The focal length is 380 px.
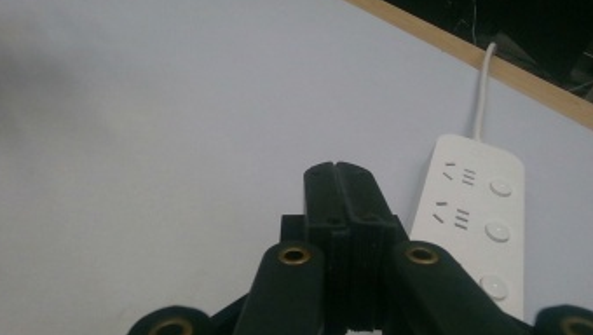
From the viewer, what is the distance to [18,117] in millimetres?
307

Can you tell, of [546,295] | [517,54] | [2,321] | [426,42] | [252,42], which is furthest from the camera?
[517,54]

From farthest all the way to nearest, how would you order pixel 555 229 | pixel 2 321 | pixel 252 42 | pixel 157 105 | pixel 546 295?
pixel 252 42, pixel 157 105, pixel 555 229, pixel 546 295, pixel 2 321

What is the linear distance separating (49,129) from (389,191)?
0.901 ft

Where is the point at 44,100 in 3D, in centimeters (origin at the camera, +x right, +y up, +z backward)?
(-22.0, 5.8, -32.7)

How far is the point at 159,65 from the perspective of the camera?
384 mm

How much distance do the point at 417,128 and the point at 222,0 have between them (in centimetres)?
32.5

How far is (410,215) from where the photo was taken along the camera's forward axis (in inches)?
10.37

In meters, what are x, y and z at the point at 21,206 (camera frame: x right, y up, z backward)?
(-0.182, -0.026, -0.249)

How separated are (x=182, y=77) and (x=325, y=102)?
14.2cm

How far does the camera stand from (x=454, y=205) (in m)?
0.247

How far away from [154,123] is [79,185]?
0.082 metres

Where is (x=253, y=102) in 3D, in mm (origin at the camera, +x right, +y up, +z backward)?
(-40, 61, -356)

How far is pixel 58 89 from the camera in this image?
338 mm

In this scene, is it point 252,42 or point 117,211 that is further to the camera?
point 252,42

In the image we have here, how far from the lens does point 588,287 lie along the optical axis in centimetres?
25.0

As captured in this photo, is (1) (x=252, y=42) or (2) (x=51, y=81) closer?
(2) (x=51, y=81)

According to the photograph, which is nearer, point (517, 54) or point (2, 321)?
point (2, 321)

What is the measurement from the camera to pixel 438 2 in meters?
1.661

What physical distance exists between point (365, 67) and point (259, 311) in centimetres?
39.8

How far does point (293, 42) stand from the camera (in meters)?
0.447

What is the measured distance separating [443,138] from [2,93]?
37.5cm

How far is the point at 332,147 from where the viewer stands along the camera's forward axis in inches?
12.70
